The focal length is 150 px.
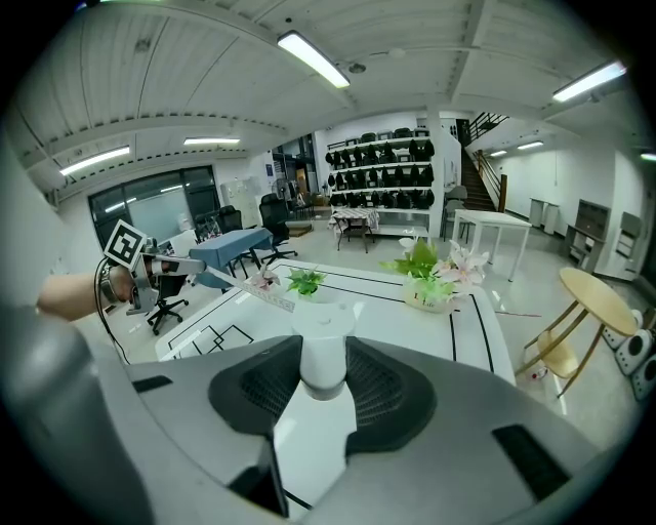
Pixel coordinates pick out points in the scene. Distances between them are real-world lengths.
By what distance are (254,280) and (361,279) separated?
334 millimetres

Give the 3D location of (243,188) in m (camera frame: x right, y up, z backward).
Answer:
(-2.567, 2.228, -4.187)

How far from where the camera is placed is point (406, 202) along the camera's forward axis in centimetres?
259.1

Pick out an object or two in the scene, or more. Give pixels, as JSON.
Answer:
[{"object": "white tape measure", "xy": [324, 345]}]

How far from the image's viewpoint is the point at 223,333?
33.9 centimetres

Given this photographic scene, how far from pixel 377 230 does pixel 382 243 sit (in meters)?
0.28

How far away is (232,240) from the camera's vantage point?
151.4cm

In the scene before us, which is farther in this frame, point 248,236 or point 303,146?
point 303,146

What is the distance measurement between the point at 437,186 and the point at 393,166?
3.058 ft

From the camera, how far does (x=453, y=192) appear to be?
2.57 metres

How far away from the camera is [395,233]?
9.581 feet

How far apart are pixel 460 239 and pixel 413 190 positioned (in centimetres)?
146.3

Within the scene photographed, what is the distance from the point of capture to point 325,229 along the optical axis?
4.31 metres

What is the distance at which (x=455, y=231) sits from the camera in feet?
5.61

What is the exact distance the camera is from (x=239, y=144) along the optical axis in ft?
11.08

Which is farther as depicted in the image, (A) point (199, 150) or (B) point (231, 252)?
(A) point (199, 150)

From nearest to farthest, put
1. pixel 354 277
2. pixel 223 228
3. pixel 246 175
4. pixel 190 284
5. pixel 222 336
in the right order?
pixel 222 336 → pixel 354 277 → pixel 190 284 → pixel 223 228 → pixel 246 175

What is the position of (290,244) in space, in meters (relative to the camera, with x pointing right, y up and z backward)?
(-0.843, 0.366, -3.552)
